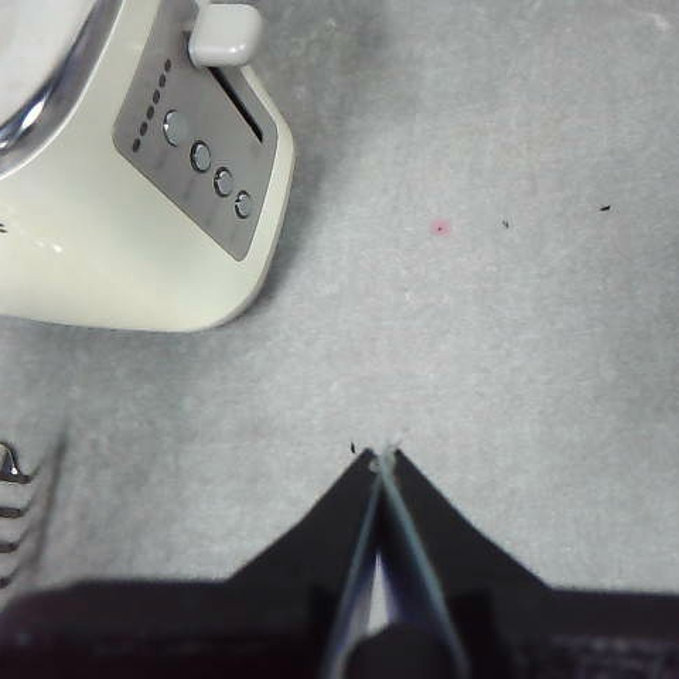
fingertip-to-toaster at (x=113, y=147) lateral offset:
0.103 m to the left.
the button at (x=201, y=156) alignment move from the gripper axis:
0.084 m to the left, 0.045 m up.
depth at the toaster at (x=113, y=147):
0.237 m.
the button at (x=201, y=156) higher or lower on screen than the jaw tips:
Higher.
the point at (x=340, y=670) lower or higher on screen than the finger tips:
Lower.
